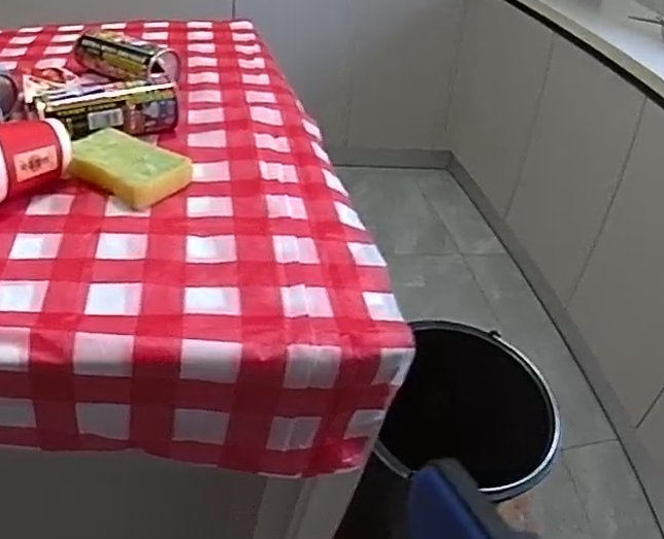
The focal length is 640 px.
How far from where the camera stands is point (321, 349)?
0.368m

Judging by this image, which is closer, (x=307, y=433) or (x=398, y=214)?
(x=307, y=433)

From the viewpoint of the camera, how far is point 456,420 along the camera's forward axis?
78.6 cm

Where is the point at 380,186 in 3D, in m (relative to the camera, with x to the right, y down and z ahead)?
(0.187, -0.303, 2.319)

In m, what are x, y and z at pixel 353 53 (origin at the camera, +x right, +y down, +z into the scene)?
(0.101, -0.723, 2.061)

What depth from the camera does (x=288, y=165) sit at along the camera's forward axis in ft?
1.772

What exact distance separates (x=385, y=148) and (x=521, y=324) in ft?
2.835

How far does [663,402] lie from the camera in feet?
4.515

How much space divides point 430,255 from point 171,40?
1381 mm

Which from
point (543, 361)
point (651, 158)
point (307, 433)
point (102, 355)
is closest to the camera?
point (102, 355)

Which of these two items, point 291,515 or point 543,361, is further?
point 543,361

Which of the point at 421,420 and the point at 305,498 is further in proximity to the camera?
the point at 421,420

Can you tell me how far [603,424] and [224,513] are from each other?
1241 millimetres

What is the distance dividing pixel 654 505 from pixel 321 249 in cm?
139.6

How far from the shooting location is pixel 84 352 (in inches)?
12.99

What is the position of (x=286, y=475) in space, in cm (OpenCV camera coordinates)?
(-2.7, 14.0, 41.5)

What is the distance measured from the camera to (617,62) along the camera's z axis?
143.2 cm

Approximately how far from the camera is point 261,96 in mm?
652

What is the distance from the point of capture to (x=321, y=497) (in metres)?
0.482

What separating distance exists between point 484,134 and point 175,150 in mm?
1795

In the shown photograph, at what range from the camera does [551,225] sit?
6.025ft

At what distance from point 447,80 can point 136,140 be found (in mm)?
1913

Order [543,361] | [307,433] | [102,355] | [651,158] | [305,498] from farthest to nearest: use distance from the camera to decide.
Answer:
[543,361] > [651,158] > [305,498] > [307,433] > [102,355]
